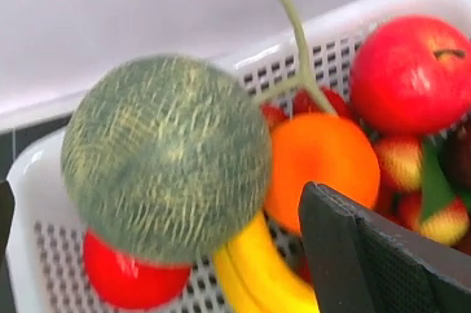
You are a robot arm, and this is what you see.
Query: What's the distance between the green netted melon at <167, 154> and the orange ball at <320, 148>? Give it in centimetres.
Result: about 11.1 centimetres
Query: I'm about to grab the green netted melon. How wide is it? Give it in centimetres.
Result: about 10.6 centimetres
Query: Compare the depth of the green netted melon and the orange ball; which is closer to the camera?
Result: the green netted melon
